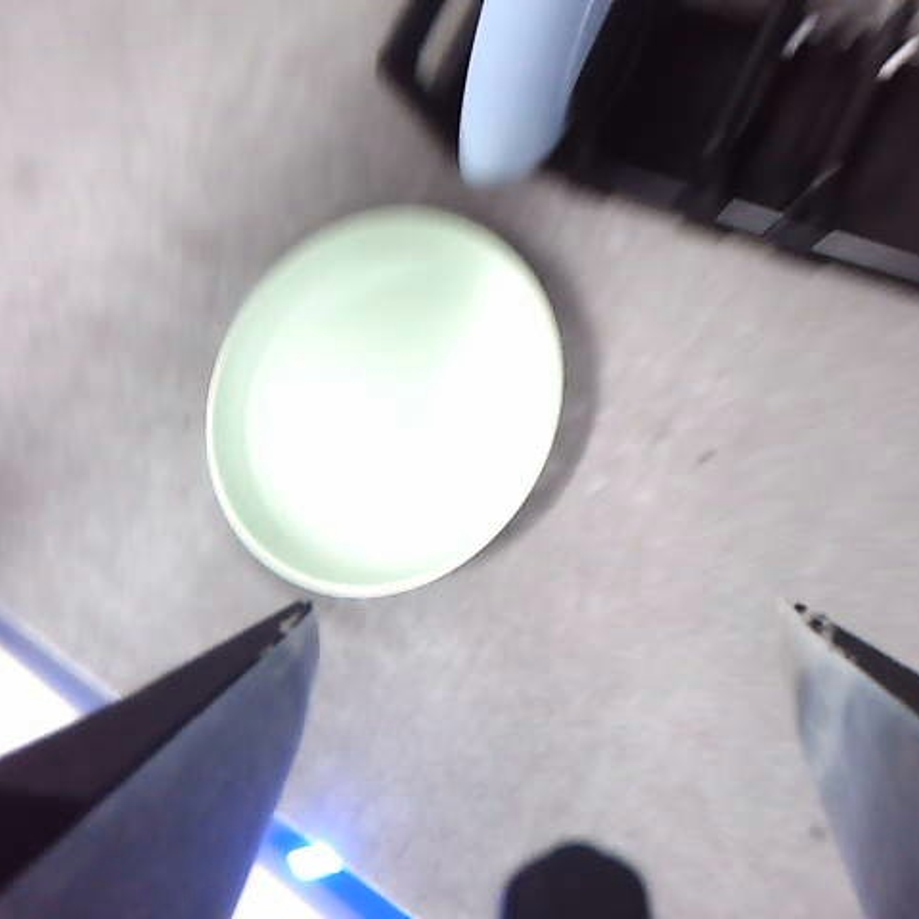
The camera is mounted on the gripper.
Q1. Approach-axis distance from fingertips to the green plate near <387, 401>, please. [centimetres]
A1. around 32.4 centimeters

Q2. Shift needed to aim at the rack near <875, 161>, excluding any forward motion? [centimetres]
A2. right 14.3 centimeters, up 5.5 centimeters

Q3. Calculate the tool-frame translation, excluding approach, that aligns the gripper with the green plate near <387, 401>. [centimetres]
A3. left 9.4 centimeters, down 6.6 centimeters

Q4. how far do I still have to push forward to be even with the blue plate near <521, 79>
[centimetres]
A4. around 22.0 centimeters

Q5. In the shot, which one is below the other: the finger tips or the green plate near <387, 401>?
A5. the finger tips

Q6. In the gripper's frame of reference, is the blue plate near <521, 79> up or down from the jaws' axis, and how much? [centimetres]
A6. up 8.6 centimeters

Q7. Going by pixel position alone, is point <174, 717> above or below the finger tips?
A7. below

